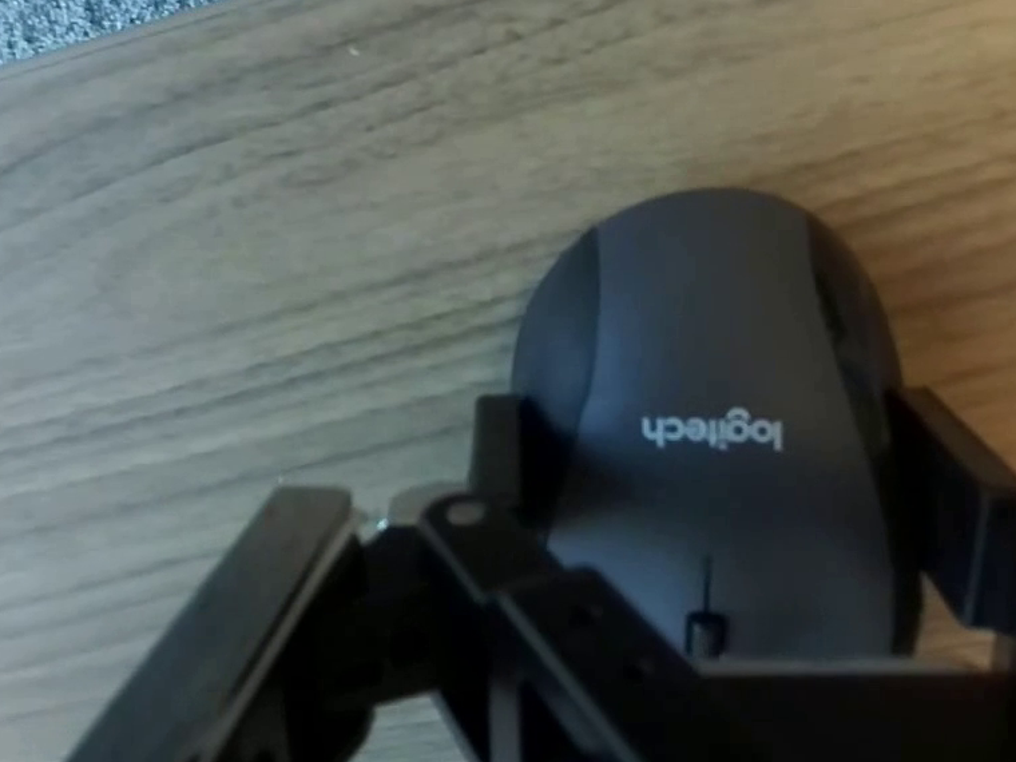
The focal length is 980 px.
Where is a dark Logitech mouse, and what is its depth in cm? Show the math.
Location: (706, 365)
Endpoints: (534, 446), (883, 414)
Span in pixels = sqrt((883 - 534)**2 + (446 - 414)**2) = 350 px
Real span ~ 5.0 cm
Depth = focal length * real span / span in pixels = 980 * 5.0 / 350 = 14.0 cm
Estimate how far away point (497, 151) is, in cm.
17.3
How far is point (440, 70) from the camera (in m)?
0.171
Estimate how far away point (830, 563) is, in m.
0.133
